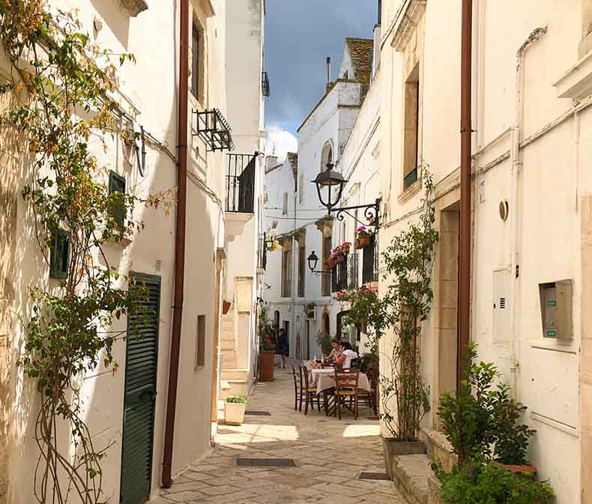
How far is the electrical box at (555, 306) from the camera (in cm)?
477.3
